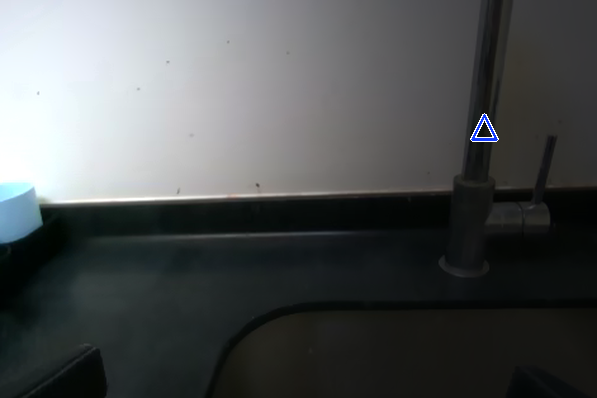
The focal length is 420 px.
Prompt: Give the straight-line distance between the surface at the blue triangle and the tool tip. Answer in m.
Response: approximately 0.331 m

